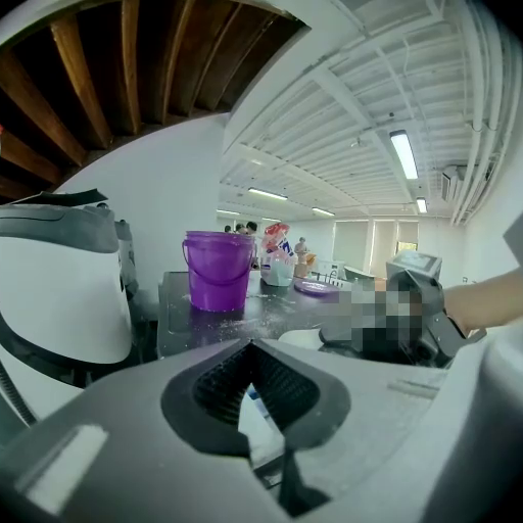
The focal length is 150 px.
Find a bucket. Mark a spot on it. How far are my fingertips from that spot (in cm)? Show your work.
Where the fingertips would meet: at (258, 333), depth ~ 11.0 cm
Bucket: at (219, 271), depth ~ 29.6 cm
Ahead = object depth - fingertip depth = 29.6 - 11.0 = 18.6 cm
Right of the fingertips ~ -6.4 cm
Down from the fingertips ~ -3.7 cm
Straight-line distance = sqrt(ahead**2 + right**2 + down**2) = sqrt(18.6**2 + (-6.4)**2 + (-3.7)**2) = 20.0 cm
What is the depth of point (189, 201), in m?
1.443
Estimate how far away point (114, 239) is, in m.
0.378
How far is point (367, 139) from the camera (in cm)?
133.7
